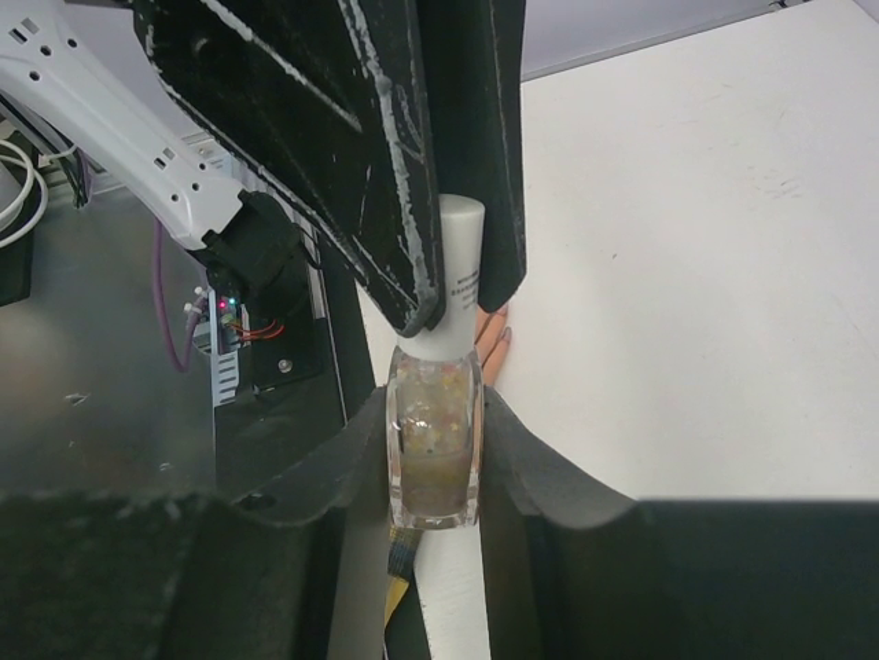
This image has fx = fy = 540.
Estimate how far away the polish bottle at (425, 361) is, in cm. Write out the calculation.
True span ≈ 1.9 cm
Edges: (392, 361), (478, 362)
Span in pixels = sqrt((478 - 392)^2 + (362 - 361)^2) = 86 px
Depth = focal length * true span / span in pixels = 540 * 1.9 / 86 = 11.9 cm
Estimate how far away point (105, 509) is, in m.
0.034
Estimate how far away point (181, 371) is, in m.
0.558
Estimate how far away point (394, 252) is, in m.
0.100
